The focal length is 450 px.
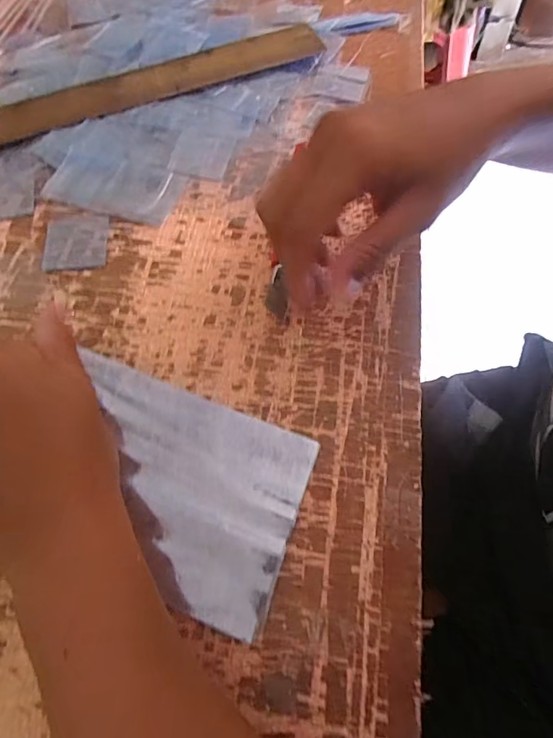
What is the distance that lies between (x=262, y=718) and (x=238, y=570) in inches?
2.47

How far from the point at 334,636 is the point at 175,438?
132 millimetres

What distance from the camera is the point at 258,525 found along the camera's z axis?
24.4 centimetres

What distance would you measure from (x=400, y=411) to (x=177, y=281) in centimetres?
17.7

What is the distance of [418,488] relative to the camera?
256mm

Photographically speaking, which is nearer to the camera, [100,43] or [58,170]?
[58,170]

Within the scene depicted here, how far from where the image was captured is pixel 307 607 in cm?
23.0

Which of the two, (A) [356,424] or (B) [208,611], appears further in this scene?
(A) [356,424]

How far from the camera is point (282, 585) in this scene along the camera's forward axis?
233 mm

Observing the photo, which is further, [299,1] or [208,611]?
[299,1]

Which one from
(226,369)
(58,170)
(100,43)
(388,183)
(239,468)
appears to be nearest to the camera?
(388,183)

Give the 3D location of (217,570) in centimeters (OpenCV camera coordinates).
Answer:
(-3.0, 10.3, 23.4)

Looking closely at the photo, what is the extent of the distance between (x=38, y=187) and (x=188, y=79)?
0.552 feet

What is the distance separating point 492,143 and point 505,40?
222.5cm

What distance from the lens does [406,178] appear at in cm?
22.5

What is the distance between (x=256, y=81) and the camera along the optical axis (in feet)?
1.336

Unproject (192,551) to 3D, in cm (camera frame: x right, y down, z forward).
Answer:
(-4.4, 9.5, 23.7)

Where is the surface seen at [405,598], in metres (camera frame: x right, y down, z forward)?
(0.066, 0.116, 0.232)

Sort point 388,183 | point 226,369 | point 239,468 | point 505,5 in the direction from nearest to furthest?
point 388,183 → point 239,468 → point 226,369 → point 505,5

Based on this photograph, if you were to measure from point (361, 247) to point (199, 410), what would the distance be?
13.2cm

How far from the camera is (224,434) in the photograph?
0.264 metres

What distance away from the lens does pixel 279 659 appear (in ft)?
0.722

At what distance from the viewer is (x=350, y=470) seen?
260 mm
